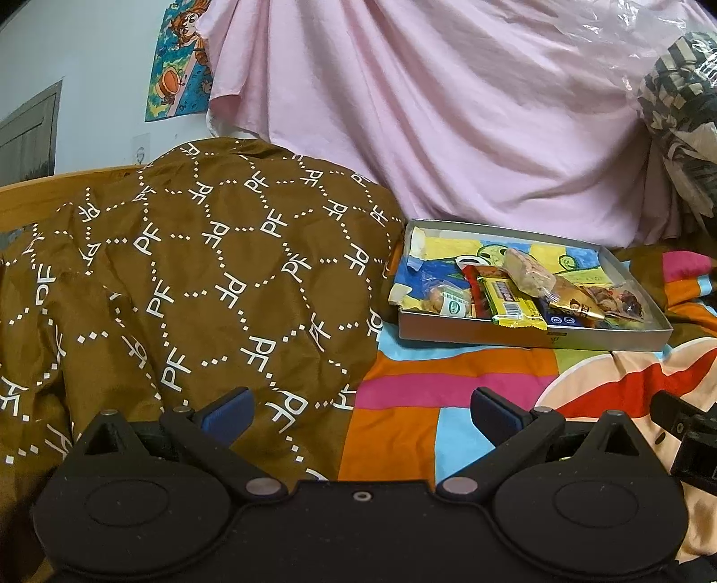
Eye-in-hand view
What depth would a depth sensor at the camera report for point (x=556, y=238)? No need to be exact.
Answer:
48 centimeters
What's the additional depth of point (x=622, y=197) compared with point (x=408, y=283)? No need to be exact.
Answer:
10 centimeters
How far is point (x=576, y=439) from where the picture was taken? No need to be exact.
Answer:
8 centimeters
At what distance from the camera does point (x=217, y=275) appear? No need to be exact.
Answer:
30 centimeters
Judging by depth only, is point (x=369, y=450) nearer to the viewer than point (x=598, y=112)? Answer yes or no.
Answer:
yes
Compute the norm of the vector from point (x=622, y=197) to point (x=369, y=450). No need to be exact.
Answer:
64 centimeters
